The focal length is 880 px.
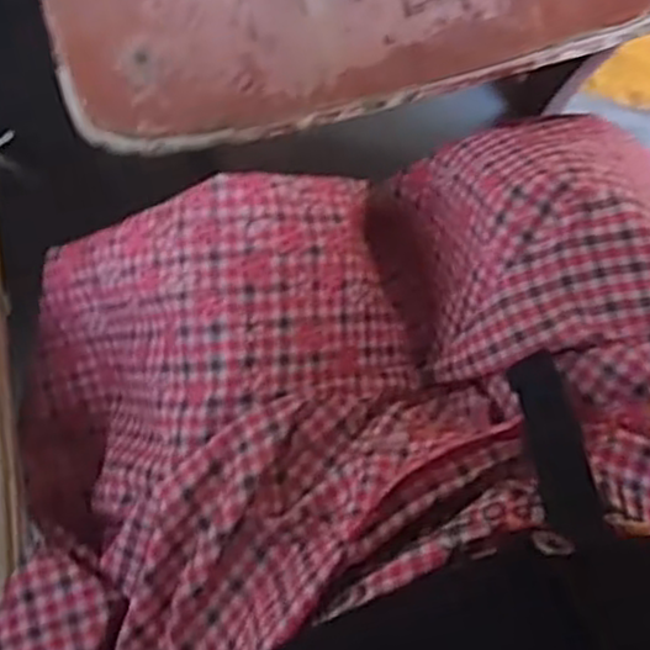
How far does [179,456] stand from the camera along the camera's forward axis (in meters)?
0.438

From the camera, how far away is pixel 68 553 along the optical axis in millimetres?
473

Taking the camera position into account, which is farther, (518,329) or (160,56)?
(160,56)

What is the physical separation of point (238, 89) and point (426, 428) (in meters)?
0.224

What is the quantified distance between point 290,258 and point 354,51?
5.87 inches

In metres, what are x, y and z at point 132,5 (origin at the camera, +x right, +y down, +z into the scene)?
(-0.115, -0.192, 0.510)

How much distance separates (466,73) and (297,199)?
143mm

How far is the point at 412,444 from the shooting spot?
0.435 metres

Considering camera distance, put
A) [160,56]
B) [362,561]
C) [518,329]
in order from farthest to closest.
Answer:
1. [160,56]
2. [518,329]
3. [362,561]

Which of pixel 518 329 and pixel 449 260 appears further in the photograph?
pixel 449 260

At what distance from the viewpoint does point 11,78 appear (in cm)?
75.6

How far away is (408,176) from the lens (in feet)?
1.802

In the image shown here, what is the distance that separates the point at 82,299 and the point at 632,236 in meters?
0.302

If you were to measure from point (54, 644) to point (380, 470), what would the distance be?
0.581 feet

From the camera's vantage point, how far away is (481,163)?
1.612 ft

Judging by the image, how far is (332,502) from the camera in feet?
1.408

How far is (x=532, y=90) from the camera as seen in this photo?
0.892 m

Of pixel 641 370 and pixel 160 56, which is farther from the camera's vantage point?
pixel 160 56

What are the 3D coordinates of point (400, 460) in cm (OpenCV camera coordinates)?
(3.5, 6.1, 42.2)

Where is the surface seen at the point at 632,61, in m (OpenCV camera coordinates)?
(0.295, -0.254, 0.819)

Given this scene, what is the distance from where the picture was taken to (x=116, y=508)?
0.463m

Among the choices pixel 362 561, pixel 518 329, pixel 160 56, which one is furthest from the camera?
pixel 160 56

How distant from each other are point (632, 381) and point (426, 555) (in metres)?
0.134
